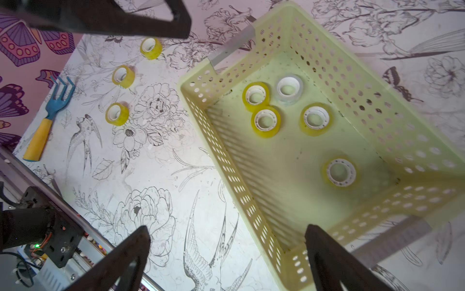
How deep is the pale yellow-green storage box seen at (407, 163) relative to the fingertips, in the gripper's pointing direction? 0.116 m
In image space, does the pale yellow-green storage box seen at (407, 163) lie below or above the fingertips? Above
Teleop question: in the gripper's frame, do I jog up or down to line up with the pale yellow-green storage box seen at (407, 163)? Down
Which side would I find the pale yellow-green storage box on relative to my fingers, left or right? Right
